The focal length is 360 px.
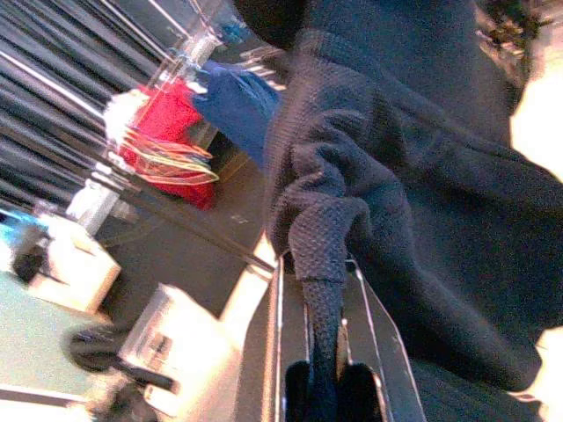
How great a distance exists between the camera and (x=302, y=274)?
0.07 meters

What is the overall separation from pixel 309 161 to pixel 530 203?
0.10m

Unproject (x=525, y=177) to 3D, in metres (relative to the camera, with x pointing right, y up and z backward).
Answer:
(0.087, 0.011, -0.128)

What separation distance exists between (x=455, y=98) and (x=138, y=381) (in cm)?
116.9

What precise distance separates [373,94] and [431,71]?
0.04 meters

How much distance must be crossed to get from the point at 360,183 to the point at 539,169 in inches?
3.35

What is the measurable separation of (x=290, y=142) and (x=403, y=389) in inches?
2.30

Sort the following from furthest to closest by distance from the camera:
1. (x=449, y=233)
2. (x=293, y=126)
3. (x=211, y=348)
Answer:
1. (x=211, y=348)
2. (x=449, y=233)
3. (x=293, y=126)

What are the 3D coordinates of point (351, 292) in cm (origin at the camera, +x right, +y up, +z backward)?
(1.3, -1.6, -6.8)

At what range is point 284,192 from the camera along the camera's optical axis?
0.08m

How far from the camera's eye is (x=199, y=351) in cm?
100.4

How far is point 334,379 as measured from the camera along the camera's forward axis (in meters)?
0.06

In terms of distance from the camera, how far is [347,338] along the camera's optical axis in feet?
0.20

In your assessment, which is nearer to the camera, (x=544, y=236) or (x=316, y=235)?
(x=316, y=235)

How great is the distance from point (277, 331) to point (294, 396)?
1.1 cm

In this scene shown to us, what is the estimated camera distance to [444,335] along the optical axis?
10.2cm

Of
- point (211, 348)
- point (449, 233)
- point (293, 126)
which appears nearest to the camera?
point (293, 126)

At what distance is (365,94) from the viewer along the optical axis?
0.10 meters

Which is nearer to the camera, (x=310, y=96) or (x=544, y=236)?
(x=310, y=96)

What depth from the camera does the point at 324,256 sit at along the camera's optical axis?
0.07m

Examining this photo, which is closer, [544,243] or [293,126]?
[293,126]

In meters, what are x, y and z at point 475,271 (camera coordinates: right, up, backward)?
(0.068, -0.023, -0.127)

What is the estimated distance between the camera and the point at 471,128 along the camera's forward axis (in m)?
0.13
